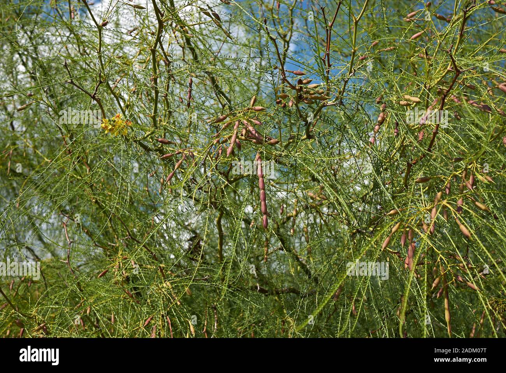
(1) Longest visible extent of the hanging seed pod at (262, 191), in inches? Return JSON.
Solution: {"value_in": 3.7}
(2) Which of the yellow flower cluster at (116, 125) or the hanging seed pod at (262, 191) is the shorter distance from the camera? Return JSON.
Solution: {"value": "hanging seed pod"}
(3) 0.8 inches of clearance, enough for the yellow flower cluster at (116, 125)? Return JSON.
Solution: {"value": false}
